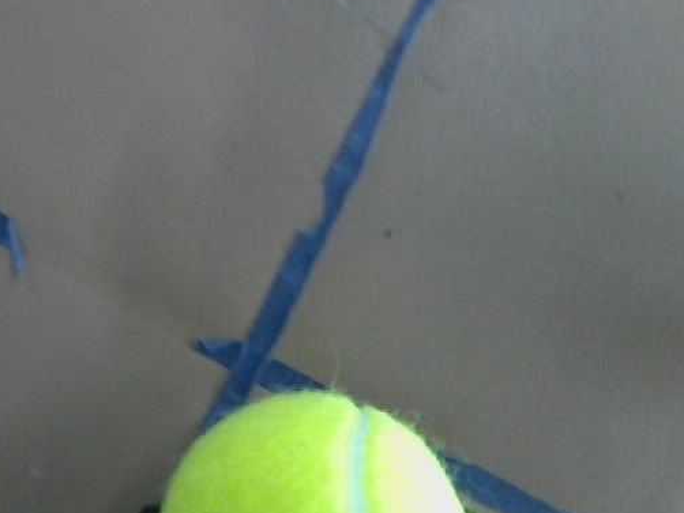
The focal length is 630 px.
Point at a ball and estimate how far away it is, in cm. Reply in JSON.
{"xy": [305, 455], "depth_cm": 14.8}
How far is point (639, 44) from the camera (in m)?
0.203
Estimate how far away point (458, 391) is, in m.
0.202
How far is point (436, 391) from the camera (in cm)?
20.3
